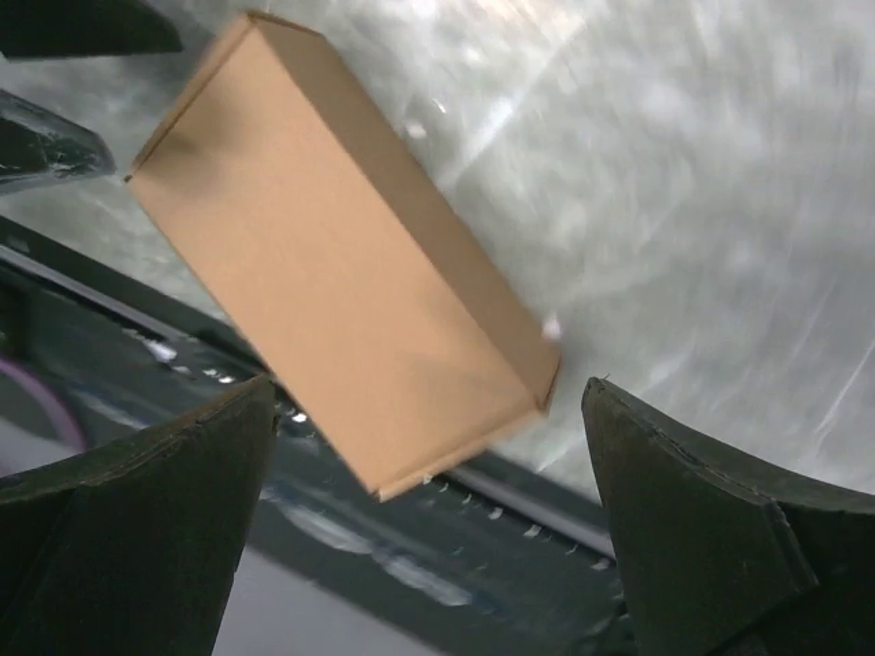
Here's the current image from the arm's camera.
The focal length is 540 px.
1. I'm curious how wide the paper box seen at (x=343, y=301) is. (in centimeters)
~10.4 centimeters
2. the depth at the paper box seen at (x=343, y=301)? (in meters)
~0.211 meters
